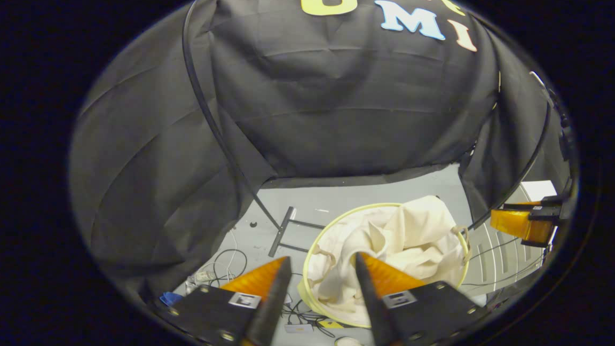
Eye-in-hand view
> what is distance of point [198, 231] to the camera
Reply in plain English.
Its depth is about 79.4cm.
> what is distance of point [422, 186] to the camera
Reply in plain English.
Its depth is about 96.1cm.
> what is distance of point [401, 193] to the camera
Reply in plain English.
Its depth is about 96.1cm.
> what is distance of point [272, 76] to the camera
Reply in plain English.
Its depth is about 64.5cm.
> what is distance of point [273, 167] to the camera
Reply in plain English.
Its depth is about 111.1cm.
